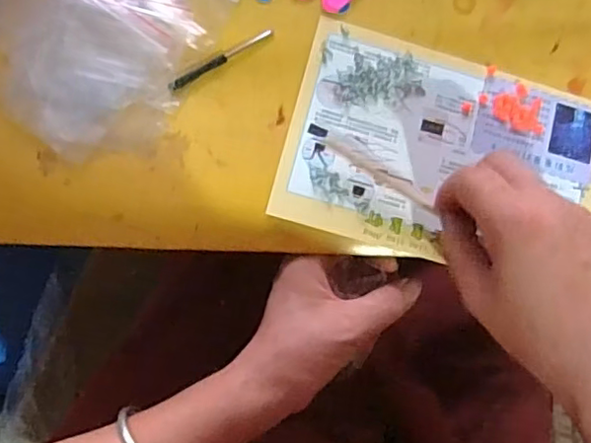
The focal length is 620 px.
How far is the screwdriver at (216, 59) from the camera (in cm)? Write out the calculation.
Edge pixels: (169, 89), (271, 30)
Actual span parallel to the image plane: about 7.4 cm
Span in the image = sqrt((271 - 169)^2 + (89 - 30)^2) = 118 px
Depth = focal length * actual span / span in the image = 620 * 7.4 / 118 = 38.9 cm
